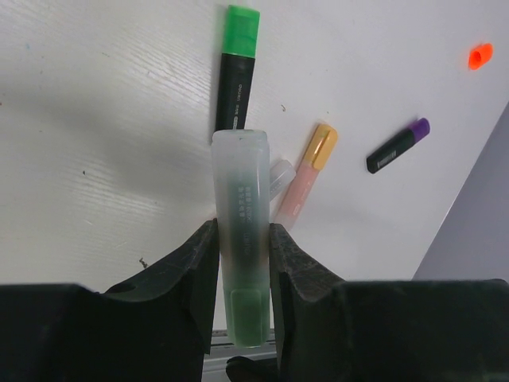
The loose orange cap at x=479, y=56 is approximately 3.8 centimeters in width.
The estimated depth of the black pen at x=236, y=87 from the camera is 23.5 centimeters.
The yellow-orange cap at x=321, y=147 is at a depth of 30.6 centimeters.
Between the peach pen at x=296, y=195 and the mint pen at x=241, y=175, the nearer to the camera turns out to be the mint pen.
